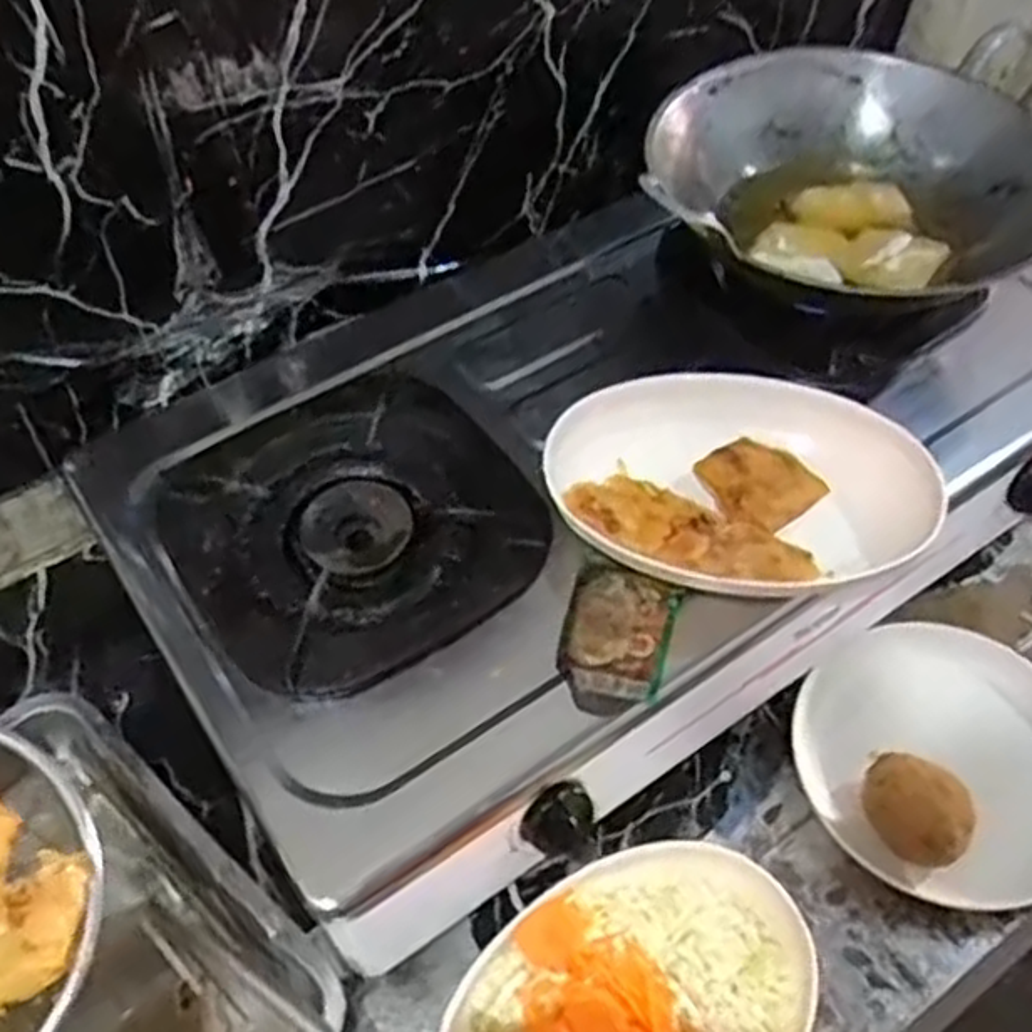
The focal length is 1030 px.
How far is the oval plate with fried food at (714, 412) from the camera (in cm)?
62.8
